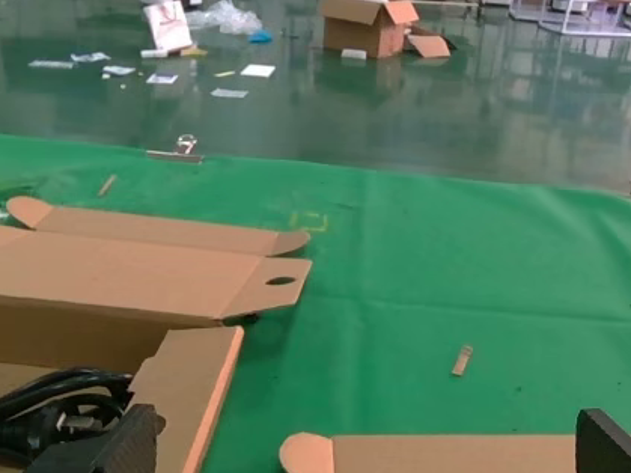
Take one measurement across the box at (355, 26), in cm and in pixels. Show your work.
Physical span ≈ 57.0 cm
Edge pixels: (324, 24), (404, 30)
Span in the image = √((404 − 324)² + (30 − 24)²) = 80 px
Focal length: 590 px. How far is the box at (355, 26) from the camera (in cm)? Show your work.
Depth = focal length × physical span / span in the image = 590 × 57.0 / 80 = 420.4 cm
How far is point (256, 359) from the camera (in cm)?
43.6
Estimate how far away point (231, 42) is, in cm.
422.9
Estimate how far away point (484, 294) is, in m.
0.53
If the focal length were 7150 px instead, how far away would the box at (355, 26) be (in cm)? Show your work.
Depth = focal length × physical span / span in the image = 7150 × 57.0 / 80 = 5094.4 cm
